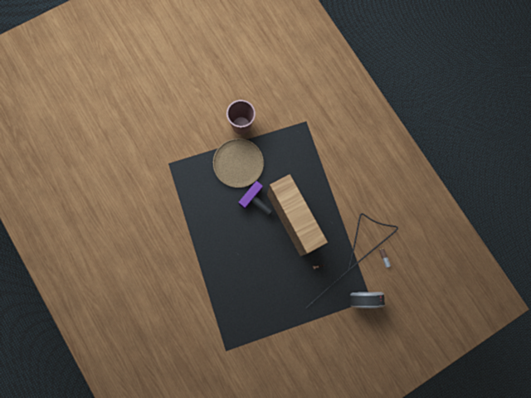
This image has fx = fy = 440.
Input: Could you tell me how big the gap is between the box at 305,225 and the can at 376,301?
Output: ~14 cm.
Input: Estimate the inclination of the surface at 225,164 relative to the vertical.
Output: ~90 deg.
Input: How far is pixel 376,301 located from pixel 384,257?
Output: ~14 cm.
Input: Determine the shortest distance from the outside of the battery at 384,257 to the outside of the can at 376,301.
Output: ~7 cm.
